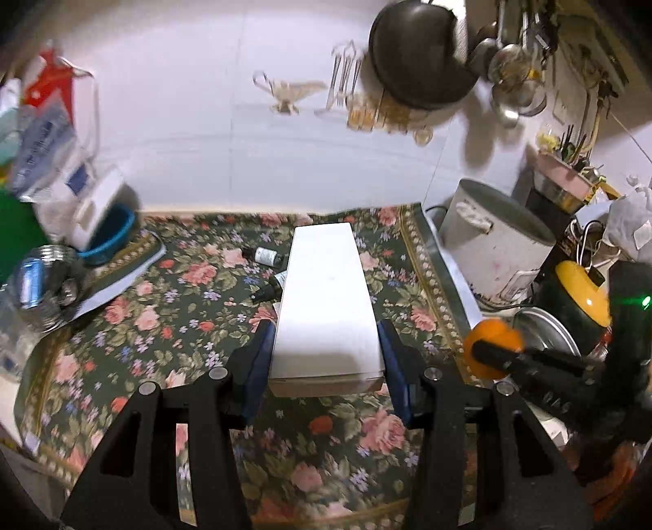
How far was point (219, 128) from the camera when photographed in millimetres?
369

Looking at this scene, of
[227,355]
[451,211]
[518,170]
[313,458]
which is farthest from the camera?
[518,170]

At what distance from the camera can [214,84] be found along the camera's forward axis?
0.313 metres

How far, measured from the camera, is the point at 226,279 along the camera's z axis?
1.255 feet

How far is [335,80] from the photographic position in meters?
0.344

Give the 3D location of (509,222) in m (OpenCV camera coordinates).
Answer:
(0.290, -0.064, 0.318)

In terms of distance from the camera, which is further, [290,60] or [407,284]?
[407,284]

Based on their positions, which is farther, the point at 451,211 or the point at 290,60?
the point at 451,211

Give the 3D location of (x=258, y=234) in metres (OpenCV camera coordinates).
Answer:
(-0.137, -0.058, 0.488)

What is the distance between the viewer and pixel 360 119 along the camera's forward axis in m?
0.396

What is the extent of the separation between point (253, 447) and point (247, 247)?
32.3 centimetres

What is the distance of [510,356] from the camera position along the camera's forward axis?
0.477 ft

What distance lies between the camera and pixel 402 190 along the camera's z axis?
503 millimetres

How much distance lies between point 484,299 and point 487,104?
41.1 cm

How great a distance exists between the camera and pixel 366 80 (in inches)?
13.66

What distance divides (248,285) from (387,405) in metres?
0.268

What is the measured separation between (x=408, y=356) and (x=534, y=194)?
2.087 feet

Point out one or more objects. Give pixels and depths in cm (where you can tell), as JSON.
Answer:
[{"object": "blue bowl", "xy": [110, 239]}, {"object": "shiny metal pot", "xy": [37, 281]}, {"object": "long white box", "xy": [326, 301], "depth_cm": 12.5}, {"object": "floral tablecloth", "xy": [162, 339], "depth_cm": 27.5}, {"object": "white rice cooker", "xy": [492, 239], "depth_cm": 33.8}, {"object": "dark pan", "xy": [419, 54]}]
